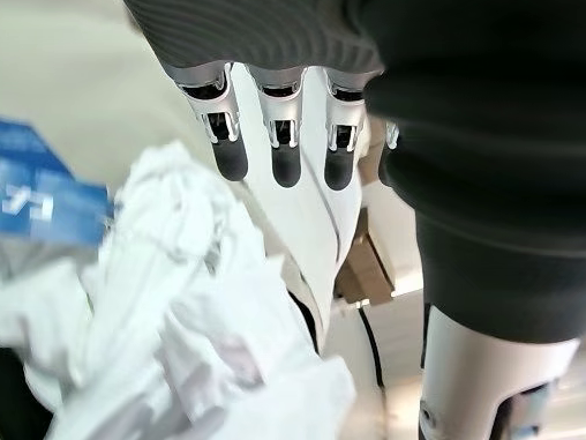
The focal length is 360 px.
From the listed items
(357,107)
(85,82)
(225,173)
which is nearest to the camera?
(357,107)

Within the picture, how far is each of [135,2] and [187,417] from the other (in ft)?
0.711

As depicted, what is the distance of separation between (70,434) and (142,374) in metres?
0.048

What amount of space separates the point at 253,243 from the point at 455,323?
1.013 ft

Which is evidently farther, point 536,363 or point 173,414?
point 173,414

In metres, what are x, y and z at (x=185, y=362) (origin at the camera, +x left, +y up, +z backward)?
(0.070, -0.093, -0.230)

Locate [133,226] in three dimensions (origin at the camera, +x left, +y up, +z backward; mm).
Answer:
(108, -5, -251)

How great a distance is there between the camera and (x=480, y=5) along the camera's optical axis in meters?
0.042

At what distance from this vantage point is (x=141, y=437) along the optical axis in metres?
0.194

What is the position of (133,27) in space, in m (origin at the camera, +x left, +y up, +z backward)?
(0.170, 0.204, -0.418)

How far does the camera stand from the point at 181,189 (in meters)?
0.303

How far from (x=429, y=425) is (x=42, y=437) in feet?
0.732

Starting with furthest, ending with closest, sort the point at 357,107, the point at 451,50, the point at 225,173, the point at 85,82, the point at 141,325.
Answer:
1. the point at 85,82
2. the point at 141,325
3. the point at 225,173
4. the point at 357,107
5. the point at 451,50

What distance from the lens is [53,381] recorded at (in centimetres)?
20.0

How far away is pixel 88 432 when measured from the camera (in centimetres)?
18.3

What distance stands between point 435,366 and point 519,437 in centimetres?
2.3

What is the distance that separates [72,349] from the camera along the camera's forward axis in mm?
203

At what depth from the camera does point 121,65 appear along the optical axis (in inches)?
14.83

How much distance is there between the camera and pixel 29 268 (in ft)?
0.698

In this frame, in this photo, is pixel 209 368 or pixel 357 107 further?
pixel 209 368

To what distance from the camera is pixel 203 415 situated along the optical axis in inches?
8.66

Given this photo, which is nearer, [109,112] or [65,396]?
[65,396]

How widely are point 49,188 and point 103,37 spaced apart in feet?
0.698
